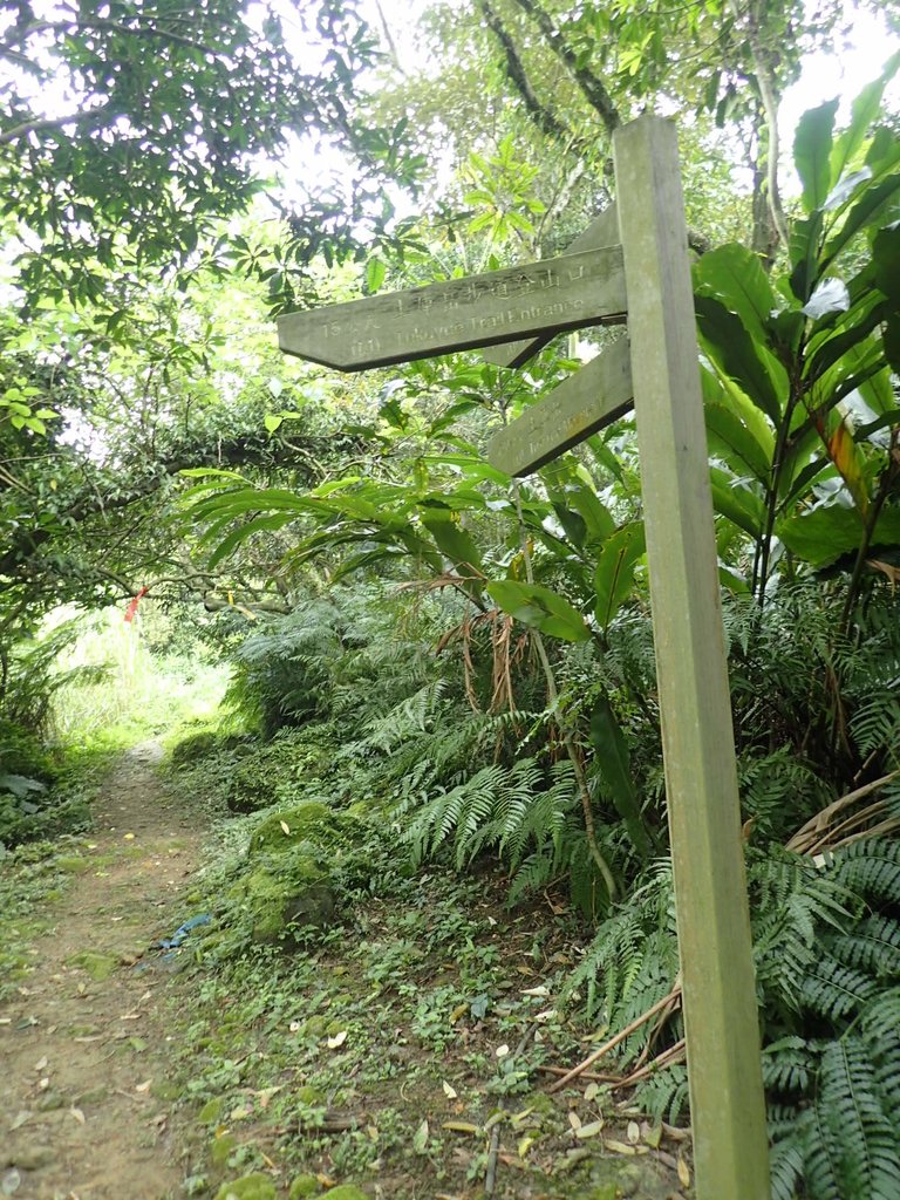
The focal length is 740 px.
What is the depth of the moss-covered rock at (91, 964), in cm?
322.9
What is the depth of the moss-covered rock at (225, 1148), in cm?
192.3
